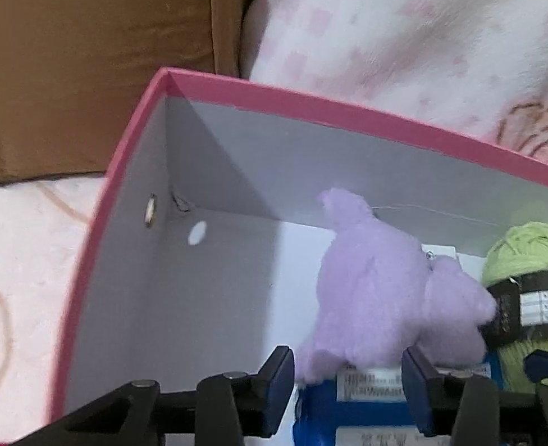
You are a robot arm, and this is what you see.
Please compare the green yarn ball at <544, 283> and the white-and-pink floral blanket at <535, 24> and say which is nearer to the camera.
the white-and-pink floral blanket
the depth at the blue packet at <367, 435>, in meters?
about 0.189 meters
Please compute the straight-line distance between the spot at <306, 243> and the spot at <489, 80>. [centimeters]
about 14.5 centimeters
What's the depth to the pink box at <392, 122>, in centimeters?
about 18.2 centimeters
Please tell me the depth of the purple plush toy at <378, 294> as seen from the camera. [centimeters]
about 19.2 centimeters
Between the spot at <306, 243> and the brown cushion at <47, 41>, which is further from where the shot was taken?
the spot at <306, 243>
